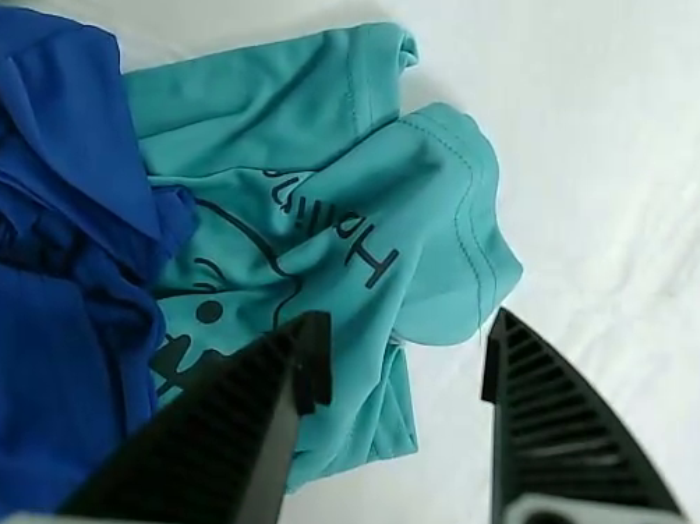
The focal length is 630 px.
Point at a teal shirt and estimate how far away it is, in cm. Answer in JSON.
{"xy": [343, 206], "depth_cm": 24.3}
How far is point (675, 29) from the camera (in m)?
0.255
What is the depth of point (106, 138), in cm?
23.6
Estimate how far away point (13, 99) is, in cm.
21.4
